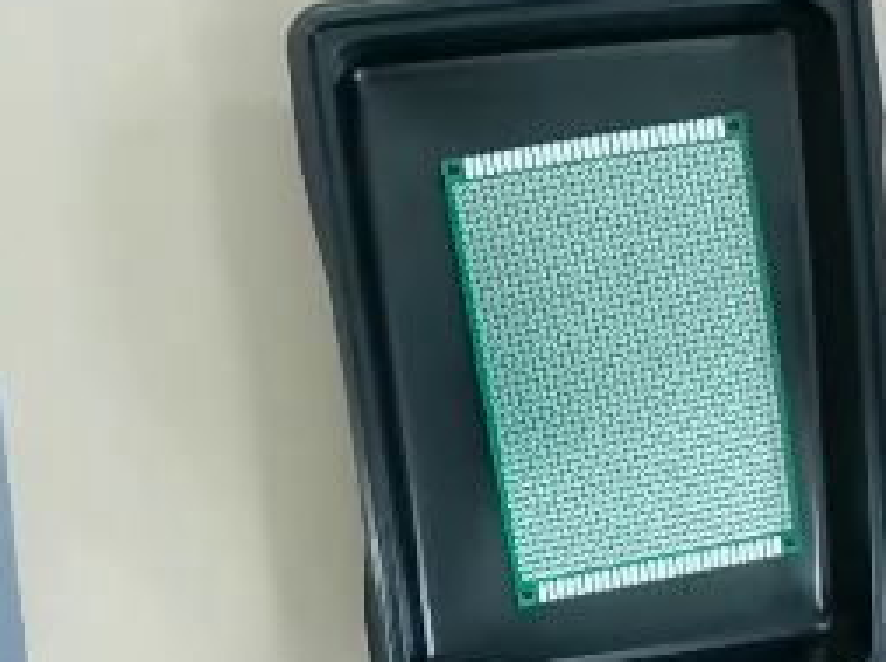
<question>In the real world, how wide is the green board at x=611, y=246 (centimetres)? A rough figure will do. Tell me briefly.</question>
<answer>8 centimetres or so.</answer>
